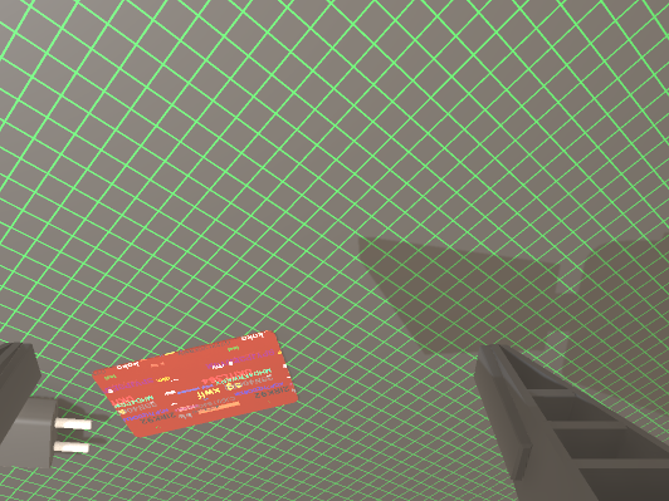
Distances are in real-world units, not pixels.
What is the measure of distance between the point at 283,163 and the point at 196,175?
0.031 metres

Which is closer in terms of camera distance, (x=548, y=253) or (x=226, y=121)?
(x=226, y=121)

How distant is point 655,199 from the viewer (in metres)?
0.245

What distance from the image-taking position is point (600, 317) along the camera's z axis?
0.287m

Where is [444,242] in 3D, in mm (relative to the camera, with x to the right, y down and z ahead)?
(46, -3, 243)

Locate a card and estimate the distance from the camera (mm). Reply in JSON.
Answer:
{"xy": [199, 384], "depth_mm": 273}

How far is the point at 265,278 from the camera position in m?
0.240

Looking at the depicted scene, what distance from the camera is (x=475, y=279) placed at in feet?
0.848

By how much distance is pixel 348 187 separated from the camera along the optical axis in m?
0.219

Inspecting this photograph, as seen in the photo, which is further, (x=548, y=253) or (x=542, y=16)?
(x=548, y=253)

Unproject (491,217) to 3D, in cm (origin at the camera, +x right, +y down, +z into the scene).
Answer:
(6.3, -1.3, 23.8)

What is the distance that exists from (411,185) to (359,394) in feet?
0.410

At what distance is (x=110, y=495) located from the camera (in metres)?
0.321

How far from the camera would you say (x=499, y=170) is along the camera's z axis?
0.737 feet

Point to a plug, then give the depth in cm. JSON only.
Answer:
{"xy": [38, 436], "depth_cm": 25.7}

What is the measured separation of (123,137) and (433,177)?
11.2 cm

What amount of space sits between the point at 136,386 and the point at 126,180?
111mm

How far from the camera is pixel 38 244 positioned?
214 millimetres
